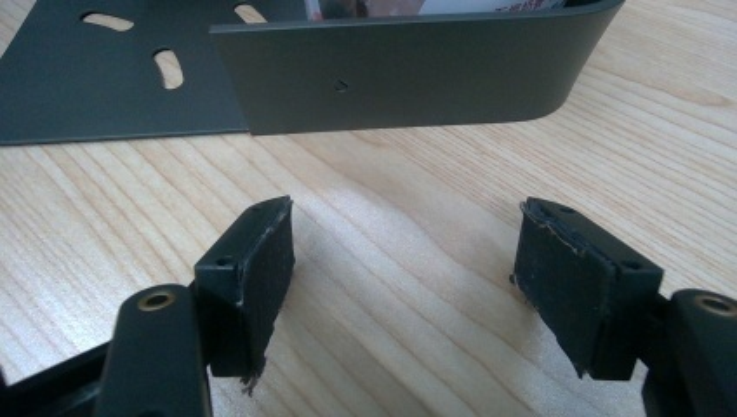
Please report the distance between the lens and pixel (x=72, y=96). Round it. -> 5 inches
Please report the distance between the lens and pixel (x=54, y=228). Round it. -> 4 inches
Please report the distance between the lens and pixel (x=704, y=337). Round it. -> 2 inches
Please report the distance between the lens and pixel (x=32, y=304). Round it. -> 4 inches
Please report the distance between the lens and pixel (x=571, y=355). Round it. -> 3 inches
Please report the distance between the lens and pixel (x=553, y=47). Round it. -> 4 inches
